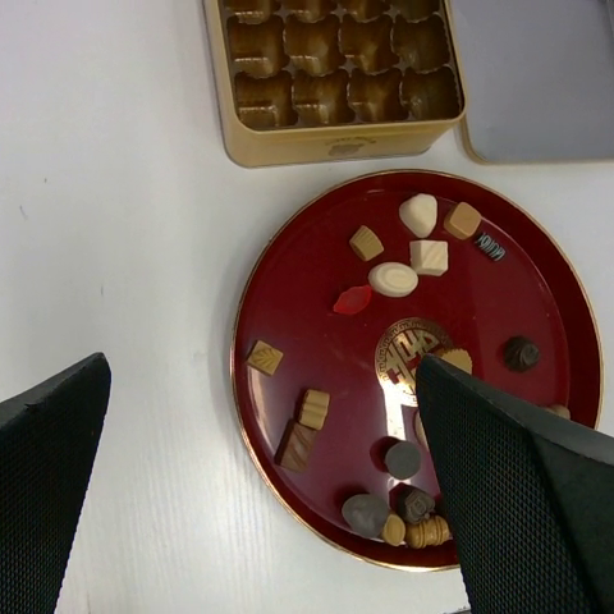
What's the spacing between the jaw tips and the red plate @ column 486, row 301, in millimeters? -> Roughly 322 millimetres
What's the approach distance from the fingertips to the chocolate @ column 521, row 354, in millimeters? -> Roughly 144 millimetres
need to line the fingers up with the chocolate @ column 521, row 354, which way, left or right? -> Right
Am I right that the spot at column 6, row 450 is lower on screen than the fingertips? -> Yes
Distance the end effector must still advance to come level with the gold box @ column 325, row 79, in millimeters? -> Roughly 297 millimetres
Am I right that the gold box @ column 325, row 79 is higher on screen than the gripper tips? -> Yes
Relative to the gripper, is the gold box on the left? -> No
